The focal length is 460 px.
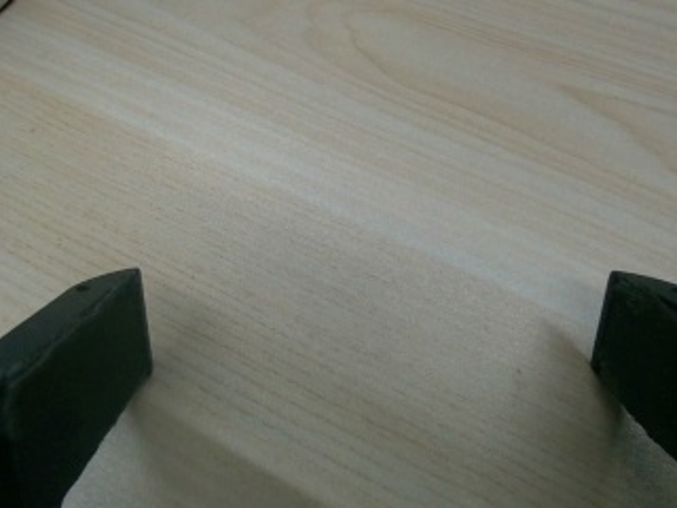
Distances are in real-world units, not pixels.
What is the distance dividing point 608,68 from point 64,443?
0.538 feet

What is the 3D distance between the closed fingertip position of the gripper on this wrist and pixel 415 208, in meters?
0.02

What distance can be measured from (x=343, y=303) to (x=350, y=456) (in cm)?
3.1

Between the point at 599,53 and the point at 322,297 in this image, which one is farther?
the point at 599,53

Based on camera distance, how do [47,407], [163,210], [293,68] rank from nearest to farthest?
[47,407], [163,210], [293,68]

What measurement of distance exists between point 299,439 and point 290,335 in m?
0.02

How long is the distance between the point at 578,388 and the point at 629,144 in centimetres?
7.1

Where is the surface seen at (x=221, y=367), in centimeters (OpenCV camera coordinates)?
(-2.5, 2.4, 9.5)

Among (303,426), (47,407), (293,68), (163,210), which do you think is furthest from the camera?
(293,68)

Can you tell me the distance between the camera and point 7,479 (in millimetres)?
55

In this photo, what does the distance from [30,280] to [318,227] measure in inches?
2.65

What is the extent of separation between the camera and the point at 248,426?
9.0 centimetres

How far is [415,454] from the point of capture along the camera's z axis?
8.8 cm

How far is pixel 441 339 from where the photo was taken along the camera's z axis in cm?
9.9

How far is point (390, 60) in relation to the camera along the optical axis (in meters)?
0.14

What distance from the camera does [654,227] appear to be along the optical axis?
0.373 feet

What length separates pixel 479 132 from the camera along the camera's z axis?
12.6 centimetres

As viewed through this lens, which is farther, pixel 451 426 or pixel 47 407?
pixel 451 426

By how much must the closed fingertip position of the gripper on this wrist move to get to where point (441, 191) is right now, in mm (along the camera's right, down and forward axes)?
(20, -24, 4)

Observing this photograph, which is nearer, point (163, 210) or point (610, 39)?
point (163, 210)

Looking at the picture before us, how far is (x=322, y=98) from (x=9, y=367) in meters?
0.10

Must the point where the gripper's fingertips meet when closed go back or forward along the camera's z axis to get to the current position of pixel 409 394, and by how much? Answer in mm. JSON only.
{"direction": "back", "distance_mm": 19}

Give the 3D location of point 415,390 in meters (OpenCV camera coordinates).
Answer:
(0.016, 0.028, 0.094)

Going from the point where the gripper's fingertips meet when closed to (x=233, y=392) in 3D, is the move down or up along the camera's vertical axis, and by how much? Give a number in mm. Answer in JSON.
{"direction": "down", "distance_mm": 20}

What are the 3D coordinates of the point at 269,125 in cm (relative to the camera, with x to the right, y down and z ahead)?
(-1.9, -3.5, 12.5)

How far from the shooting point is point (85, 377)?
0.223ft

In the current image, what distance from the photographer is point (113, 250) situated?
107 mm
